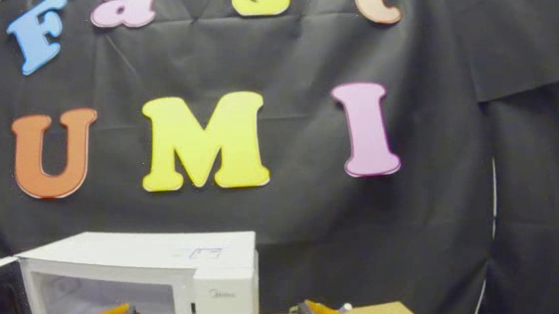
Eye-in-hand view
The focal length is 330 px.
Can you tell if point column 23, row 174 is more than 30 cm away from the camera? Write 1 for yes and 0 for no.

1

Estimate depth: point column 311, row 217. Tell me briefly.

Roughly 84.9 cm.

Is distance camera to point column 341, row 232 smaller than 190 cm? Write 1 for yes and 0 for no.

1

